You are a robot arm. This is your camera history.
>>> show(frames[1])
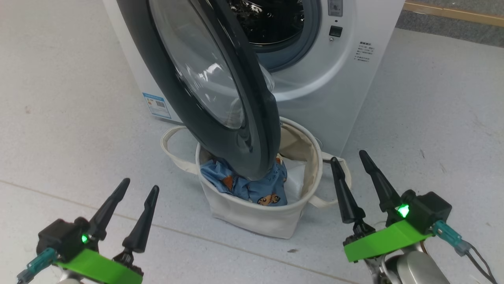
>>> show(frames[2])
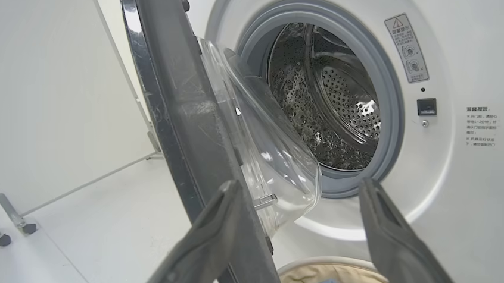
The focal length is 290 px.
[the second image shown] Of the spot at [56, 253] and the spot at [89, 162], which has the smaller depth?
The spot at [56, 253] is nearer.
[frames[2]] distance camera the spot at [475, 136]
I'd say 0.29 metres.
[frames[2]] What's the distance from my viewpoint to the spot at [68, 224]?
Roughly 1.66 metres from the viewpoint.
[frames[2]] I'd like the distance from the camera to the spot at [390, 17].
It's 0.33 metres away.
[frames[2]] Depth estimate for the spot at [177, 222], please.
Roughly 1.33 metres from the viewpoint.
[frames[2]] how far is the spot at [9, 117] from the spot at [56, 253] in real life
About 0.78 metres, straight-line.
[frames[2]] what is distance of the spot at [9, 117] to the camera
It's about 1.67 metres away.
